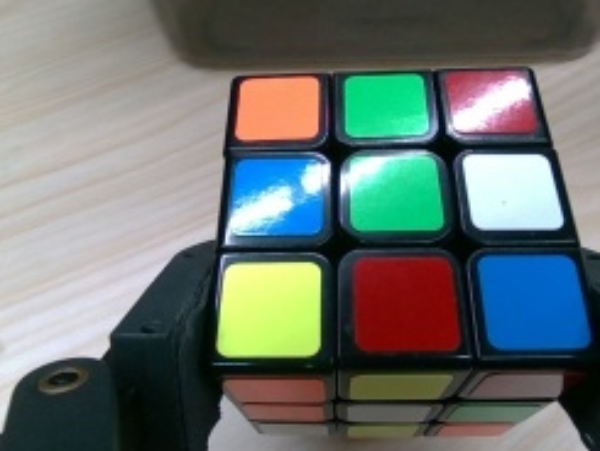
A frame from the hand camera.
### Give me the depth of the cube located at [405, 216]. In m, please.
0.080 metres

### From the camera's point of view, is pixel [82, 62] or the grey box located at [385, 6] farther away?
pixel [82, 62]

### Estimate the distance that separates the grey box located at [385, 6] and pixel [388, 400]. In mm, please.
172 millimetres

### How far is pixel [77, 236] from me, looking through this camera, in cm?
19.3 centimetres

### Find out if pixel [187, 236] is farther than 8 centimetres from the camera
yes

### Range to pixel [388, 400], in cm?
8.0 centimetres

